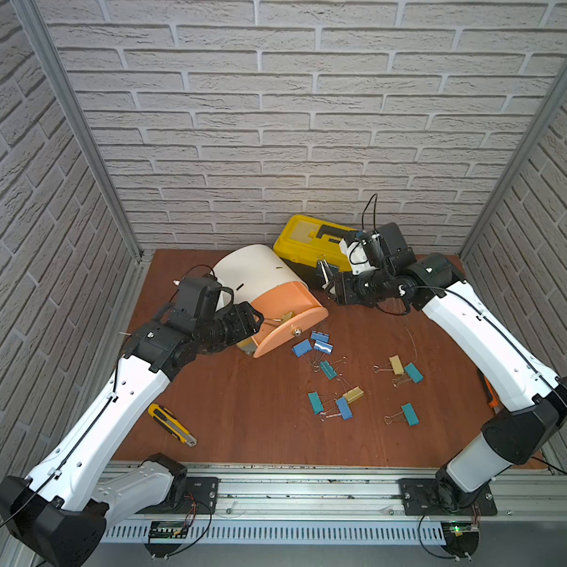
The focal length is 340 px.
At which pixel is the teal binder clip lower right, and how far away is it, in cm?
(407, 413), 87.1 cm
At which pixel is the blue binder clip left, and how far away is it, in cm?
(304, 346), 98.4 cm
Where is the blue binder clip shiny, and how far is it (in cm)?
(324, 347), 97.5 cm
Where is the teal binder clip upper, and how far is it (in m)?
(328, 369), 0.940 m
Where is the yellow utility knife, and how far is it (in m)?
(169, 421), 0.845 m
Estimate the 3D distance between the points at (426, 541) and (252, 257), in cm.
74.2
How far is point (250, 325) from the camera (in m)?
0.642
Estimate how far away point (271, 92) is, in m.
0.851
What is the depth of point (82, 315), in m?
0.938
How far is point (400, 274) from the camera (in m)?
0.530
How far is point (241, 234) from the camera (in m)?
1.209
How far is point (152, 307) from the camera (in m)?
1.090
